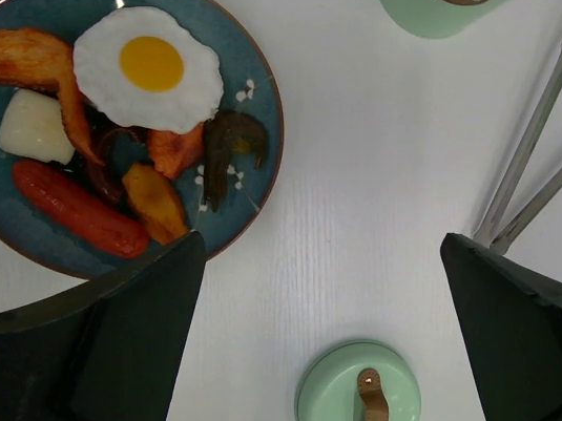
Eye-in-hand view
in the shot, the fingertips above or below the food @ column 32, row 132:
below
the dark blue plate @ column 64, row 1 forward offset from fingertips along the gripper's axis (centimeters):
18.7
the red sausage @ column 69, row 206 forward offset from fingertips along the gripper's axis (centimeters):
8.2
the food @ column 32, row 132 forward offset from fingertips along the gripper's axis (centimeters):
11.3
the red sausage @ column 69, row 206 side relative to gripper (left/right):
left
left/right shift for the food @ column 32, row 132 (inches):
7.5 to the left
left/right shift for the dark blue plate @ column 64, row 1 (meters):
0.177 to the left
